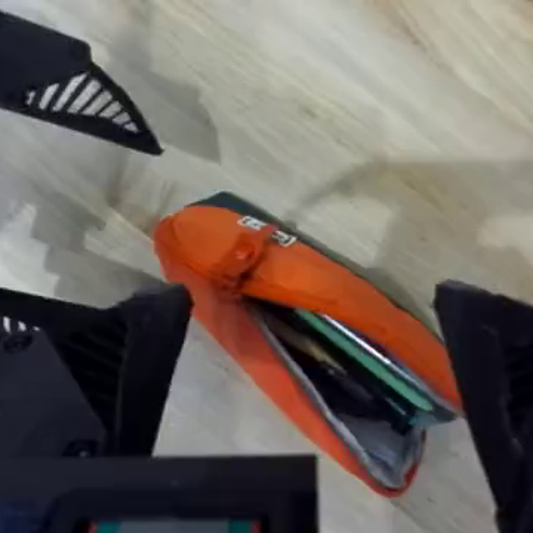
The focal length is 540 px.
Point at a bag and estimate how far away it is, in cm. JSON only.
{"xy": [250, 267], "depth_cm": 30.6}
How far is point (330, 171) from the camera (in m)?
0.39
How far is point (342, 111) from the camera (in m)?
0.39
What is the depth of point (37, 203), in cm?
41.5
